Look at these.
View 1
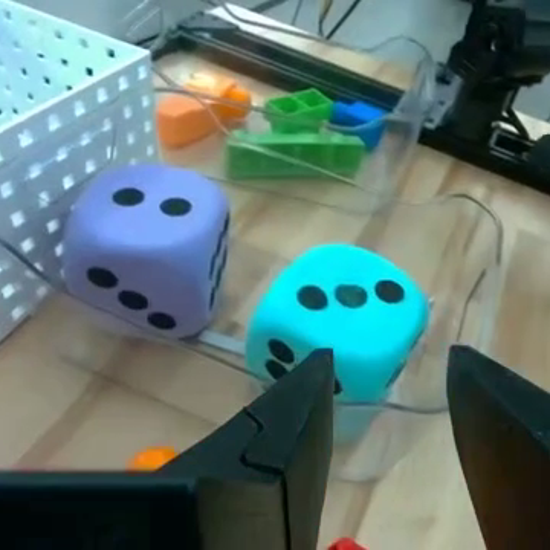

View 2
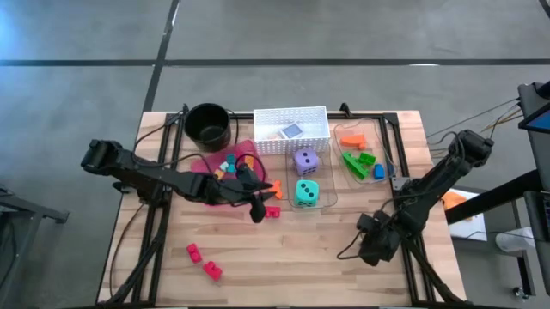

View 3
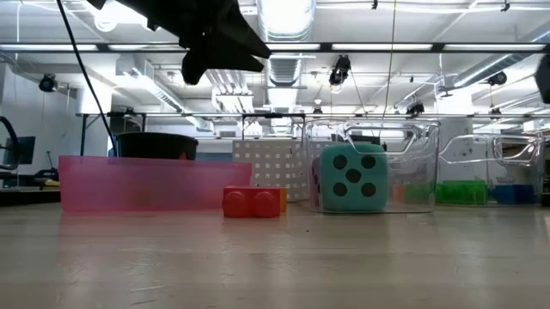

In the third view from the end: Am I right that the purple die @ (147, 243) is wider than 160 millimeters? No.
